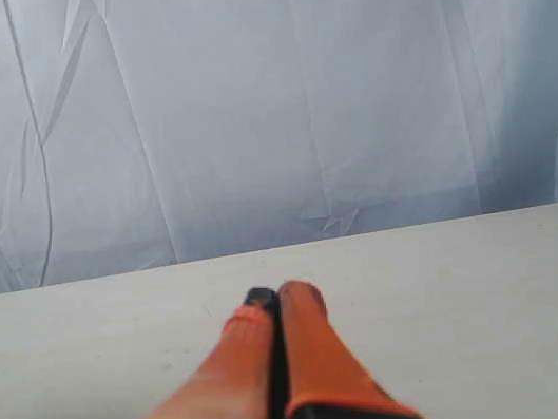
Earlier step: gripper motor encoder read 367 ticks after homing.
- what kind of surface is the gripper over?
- A plain, pale tabletop
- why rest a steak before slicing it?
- Resting lets the juices settle so less runs out when you cut it.
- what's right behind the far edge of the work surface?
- A pale grey-white sheet hangs behind the far edge of the surface.
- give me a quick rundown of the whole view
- Orange gripper fingers with dark parts reach in from the bottom, over a bare off-white surface. A creased, pale sheet fills the background. No loose objects stand out on the surface.
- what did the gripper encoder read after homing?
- 367 ticks
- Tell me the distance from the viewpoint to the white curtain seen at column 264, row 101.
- Approximately 24.3 inches.
